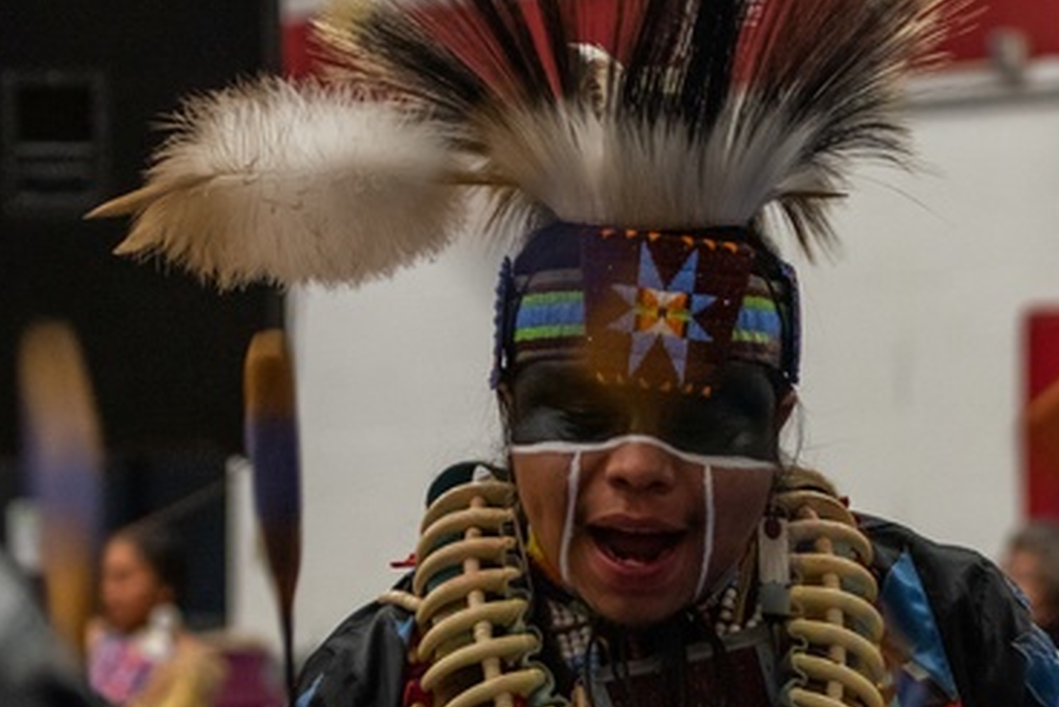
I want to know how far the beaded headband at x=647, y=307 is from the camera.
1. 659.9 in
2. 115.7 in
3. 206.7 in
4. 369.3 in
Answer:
2. 115.7 in
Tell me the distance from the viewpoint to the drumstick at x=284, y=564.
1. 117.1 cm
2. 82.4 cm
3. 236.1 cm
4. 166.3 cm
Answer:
3. 236.1 cm
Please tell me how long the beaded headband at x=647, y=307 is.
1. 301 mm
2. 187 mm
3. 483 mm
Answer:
2. 187 mm
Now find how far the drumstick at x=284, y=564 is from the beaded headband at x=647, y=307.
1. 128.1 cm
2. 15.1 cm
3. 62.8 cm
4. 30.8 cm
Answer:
3. 62.8 cm
